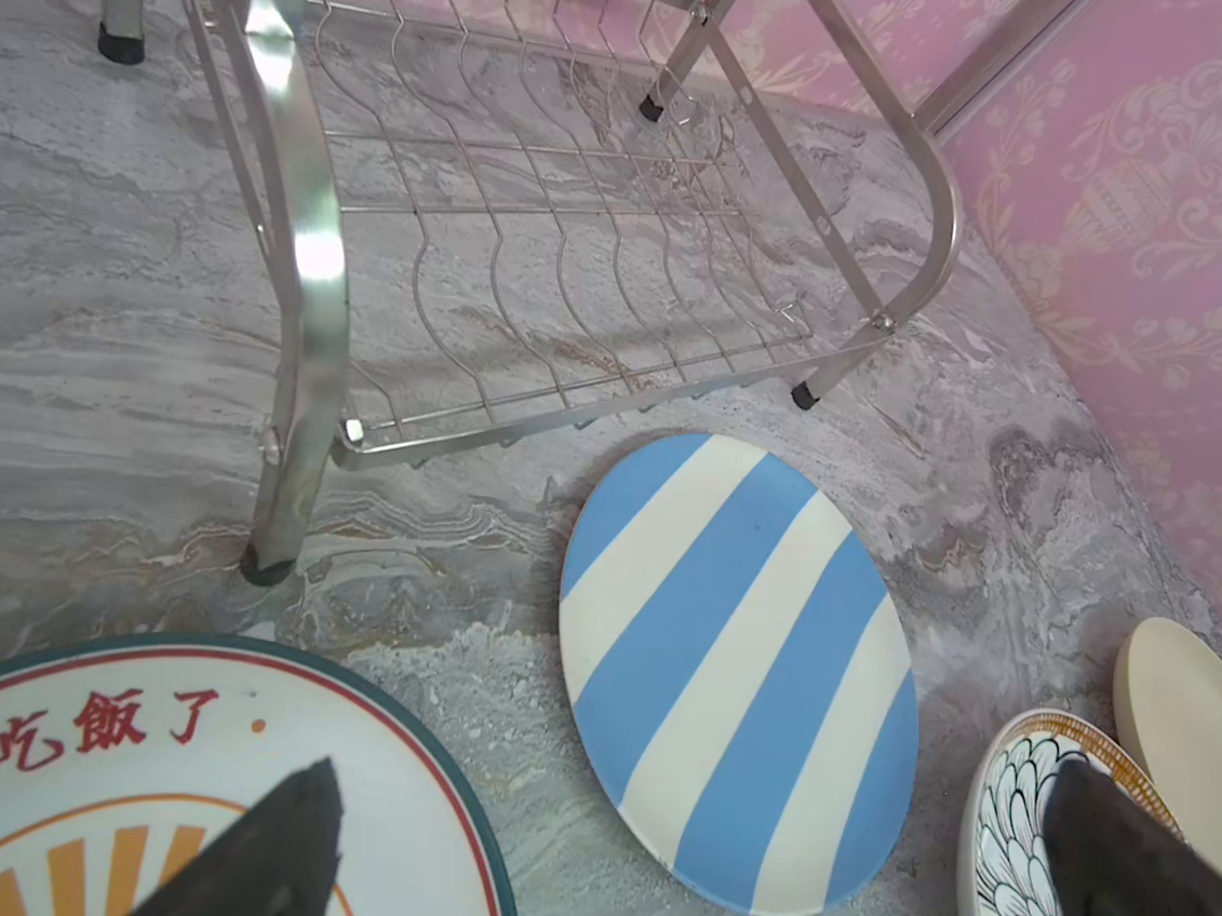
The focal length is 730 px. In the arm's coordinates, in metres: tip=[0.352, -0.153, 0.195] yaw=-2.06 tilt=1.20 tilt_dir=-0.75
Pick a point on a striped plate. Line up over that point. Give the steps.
Striped plate: pixel (739, 679)
Going straight down, the gripper lands at: (341, 914)
Error right in the image ≈ 0.152 m
Error up in the image ≈ 0.088 m
Image right, in the arm's axes = (cos(yaw), sin(yaw)) = (cos(-2.06), sin(-2.06)) = (-0.470, -0.883)
Image up, in the arm's axes = (-sin(yaw), cos(yaw)) = (0.883, -0.470)
Move = error right × image right + error up × image up = 0.152 × (-0.470, -0.883) + 0.088 × (0.883, -0.470) = (0.006, -0.176) m
Target = tip + move = (0.352, -0.153) + (0.006, -0.176) = (0.358, -0.329) m
Distance to move = √(0.006² + (-0.176)²) = 0.176 m
Lined up already (within 0.02 m)? 0.176 ≥ 0.02, so no
